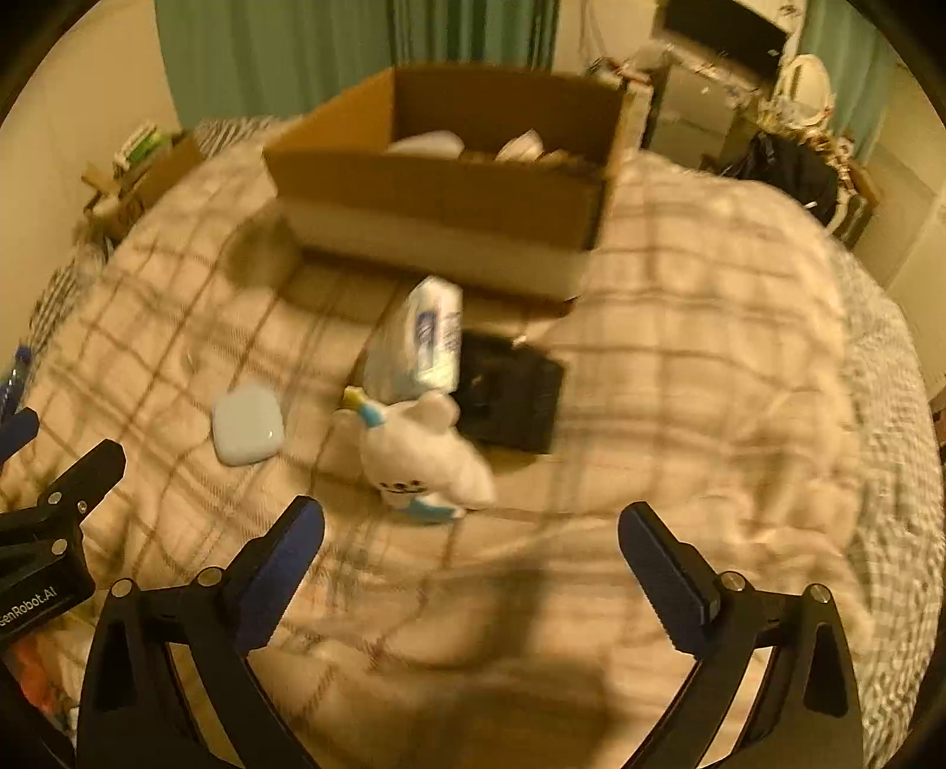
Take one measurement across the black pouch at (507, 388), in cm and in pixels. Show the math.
Actual span ≈ 4.9 cm
Edges: (496, 447), (516, 341)
Span in pixels = √((516 - 496)² + (447 - 341)²) = 108 px
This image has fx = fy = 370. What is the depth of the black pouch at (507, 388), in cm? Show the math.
Distance = focal length · actual span / span in pixels = 370 · 4.9 / 108 = 16.8 cm
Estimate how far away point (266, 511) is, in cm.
17.7
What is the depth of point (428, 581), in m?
0.150
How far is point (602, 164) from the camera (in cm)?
26.9
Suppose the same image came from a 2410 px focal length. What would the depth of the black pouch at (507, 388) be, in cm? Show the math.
Distance = focal length · actual span / span in pixels = 2410 · 4.9 / 108 = 109.3 cm
